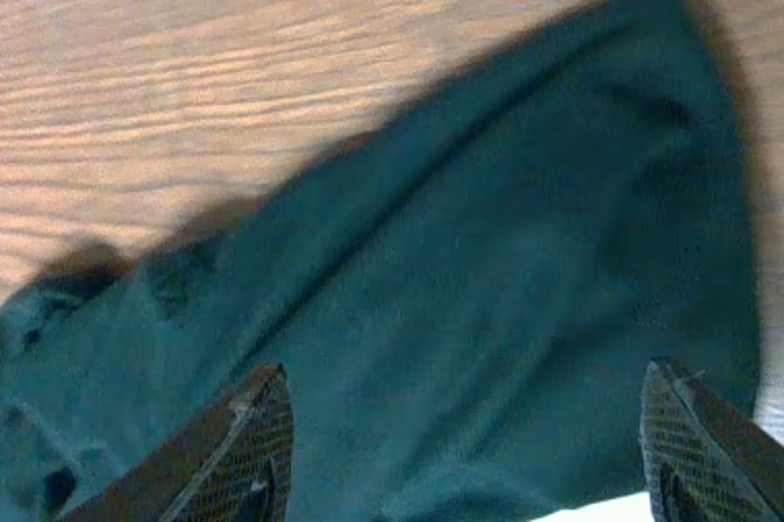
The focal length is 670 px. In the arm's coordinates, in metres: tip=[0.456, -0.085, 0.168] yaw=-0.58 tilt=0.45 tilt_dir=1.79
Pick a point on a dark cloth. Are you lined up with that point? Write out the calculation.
Dark cloth: pixel (465, 275)
Where the gripper would land: (598, 229)
Error right in the image ≈ -0.047 m
Error up in the image ≈ -0.020 m
Image right, in the arm's axes = (cos(yaw), sin(yaw)) = (cos(-0.58), sin(-0.58)) = (0.836, -0.548)
Image up, in the arm's axes = (-sin(yaw), cos(yaw)) = (0.548, 0.836)
Move = error right * image right + error up * image up = -0.047 * (0.836, -0.548) + (-0.020) * (0.548, 0.836) = (-0.050, 0.009) m
New position = tip + move = (0.456, -0.085) + (-0.050, 0.009) = (0.406, -0.076) m
Distance to move = sqrt((-0.050)^2 + 0.009^2) = 0.051 m
Lined up (within 0.02 m)? 0.051 >= 0.02, so no
